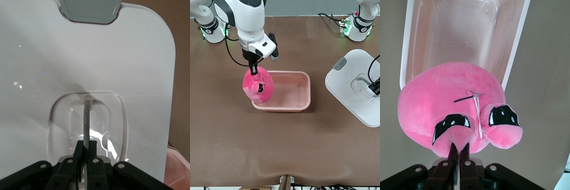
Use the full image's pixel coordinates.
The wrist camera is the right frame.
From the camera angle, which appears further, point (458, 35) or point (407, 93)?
point (458, 35)

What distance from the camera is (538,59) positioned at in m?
0.496

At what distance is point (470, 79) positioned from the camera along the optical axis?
0.788ft

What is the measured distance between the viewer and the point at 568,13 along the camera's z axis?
1.533 feet

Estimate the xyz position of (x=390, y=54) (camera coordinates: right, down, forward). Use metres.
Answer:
(-0.240, -0.114, 0.426)

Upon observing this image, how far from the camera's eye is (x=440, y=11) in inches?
16.32

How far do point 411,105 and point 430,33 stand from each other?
0.269m

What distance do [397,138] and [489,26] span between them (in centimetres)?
46.2

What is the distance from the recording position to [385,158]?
52.5cm

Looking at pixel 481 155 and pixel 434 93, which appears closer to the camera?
pixel 434 93

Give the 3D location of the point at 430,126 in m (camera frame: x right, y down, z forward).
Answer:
(-0.062, 0.044, 0.213)

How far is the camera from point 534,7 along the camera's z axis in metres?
0.449

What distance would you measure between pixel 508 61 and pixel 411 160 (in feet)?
1.562

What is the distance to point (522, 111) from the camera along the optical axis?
544mm

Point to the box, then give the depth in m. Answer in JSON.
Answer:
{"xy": [462, 35], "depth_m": 0.439}

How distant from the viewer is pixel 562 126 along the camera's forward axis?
0.589 m

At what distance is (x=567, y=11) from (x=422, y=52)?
0.445 meters

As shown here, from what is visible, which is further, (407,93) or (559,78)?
(559,78)
